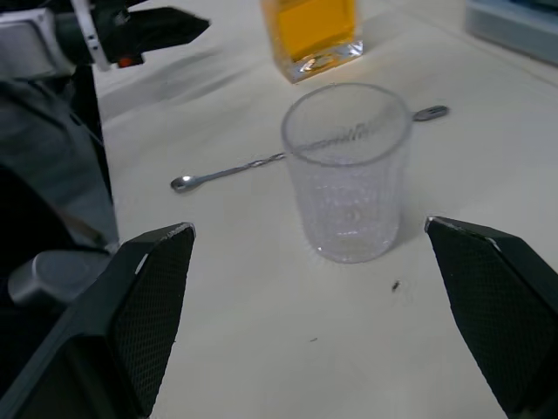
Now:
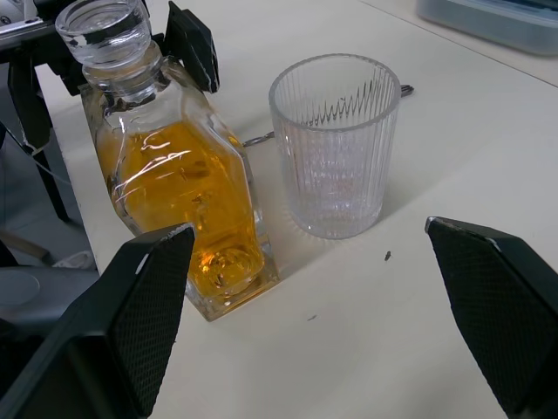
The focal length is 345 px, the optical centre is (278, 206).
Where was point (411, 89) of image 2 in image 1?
[447, 109]
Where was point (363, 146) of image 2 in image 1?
[370, 181]
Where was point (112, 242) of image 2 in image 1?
hidden
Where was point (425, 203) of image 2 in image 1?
hidden
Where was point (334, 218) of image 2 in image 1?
[345, 243]
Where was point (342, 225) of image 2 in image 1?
[353, 250]
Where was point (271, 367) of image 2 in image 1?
[269, 382]
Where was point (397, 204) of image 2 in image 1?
[414, 232]
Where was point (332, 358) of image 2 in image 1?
[328, 381]
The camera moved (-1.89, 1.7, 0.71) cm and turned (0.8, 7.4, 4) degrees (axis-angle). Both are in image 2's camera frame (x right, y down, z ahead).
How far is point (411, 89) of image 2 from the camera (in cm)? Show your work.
In image 1: (447, 109)
Lens distortion: small
Corrected for the turn = (447, 109) rotated by (-0.8, -7.4, -4) degrees = (388, 110)
Shift in x = 388 - 411 = -23 px
Pixels from centre = 388 - 278 = 110 px
Depth = (focal length * move right - pixels from centre * move ahead) / shift = (345 * (-1.89) - 110 * 0.71) / (-23) = (-652.05 - 78.1) / (-23) = -730.15 / (-23) = 31.7 cm
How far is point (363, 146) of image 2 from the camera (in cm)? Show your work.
In image 1: (370, 181)
Lens distortion: small
Corrected for the turn = (370, 181) rotated by (-0.8, -7.4, -4) degrees = (322, 182)
Shift in x = 322 - 363 = -41 px
Pixels from centre = 322 - 278 = 44 px
Depth = (focal length * move right - pixels from centre * move ahead) / shift = (345 * (-1.89) - 44 * 0.71) / (-41) = (-652.05 - 31.24) / (-41) = -683.29 / (-41) = 16.7 cm
